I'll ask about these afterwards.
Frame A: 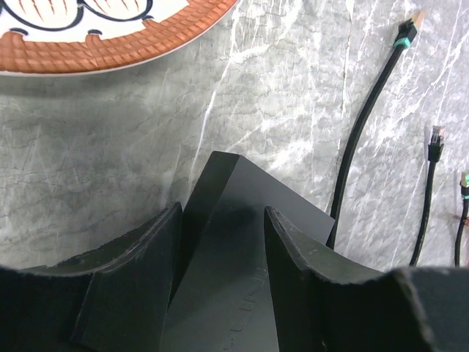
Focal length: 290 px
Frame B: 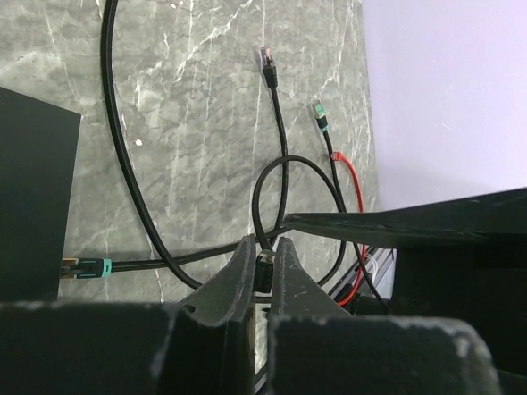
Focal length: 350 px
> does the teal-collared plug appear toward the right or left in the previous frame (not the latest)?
Right
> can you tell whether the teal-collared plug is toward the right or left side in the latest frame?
Left
